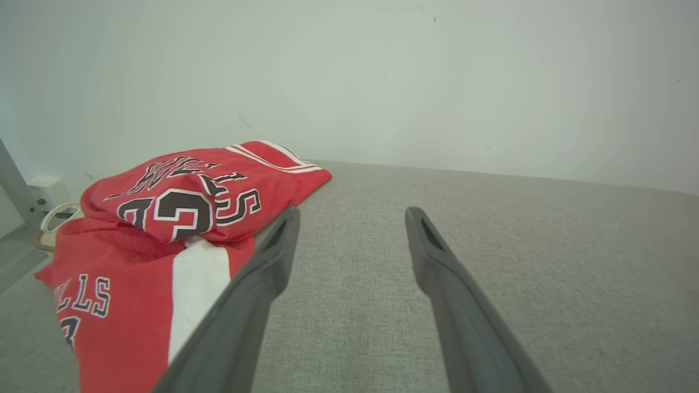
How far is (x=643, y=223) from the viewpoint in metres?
0.307

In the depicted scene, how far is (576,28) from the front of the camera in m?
0.491

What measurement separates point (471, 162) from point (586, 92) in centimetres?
27.1

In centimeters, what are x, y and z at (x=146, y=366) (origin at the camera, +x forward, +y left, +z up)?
(15.0, 11.7, -10.4)

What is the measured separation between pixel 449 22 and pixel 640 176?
1.974 feet

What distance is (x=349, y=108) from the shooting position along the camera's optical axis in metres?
0.578

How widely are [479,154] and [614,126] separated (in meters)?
0.302

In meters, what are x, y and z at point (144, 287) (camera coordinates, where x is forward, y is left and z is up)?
(0.176, 0.135, -0.067)

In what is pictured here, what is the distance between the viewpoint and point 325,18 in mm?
506

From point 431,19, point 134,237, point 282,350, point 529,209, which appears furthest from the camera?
point 431,19

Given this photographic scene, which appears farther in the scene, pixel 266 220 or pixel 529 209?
pixel 529 209

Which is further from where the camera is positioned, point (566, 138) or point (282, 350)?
point (566, 138)

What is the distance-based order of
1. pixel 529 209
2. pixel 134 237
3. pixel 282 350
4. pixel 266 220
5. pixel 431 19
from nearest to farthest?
pixel 282 350 < pixel 134 237 < pixel 266 220 < pixel 529 209 < pixel 431 19

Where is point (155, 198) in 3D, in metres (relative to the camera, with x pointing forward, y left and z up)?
(0.205, 0.148, -0.008)

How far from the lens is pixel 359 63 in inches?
21.19

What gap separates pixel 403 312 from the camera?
0.643 feet

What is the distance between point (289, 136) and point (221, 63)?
0.200 metres

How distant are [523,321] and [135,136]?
79.1cm

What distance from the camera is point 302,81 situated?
557 millimetres

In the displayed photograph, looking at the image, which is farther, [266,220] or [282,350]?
[266,220]

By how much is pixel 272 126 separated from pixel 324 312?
49.0 cm

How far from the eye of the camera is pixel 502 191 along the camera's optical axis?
0.371 m

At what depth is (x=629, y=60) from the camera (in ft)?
1.662
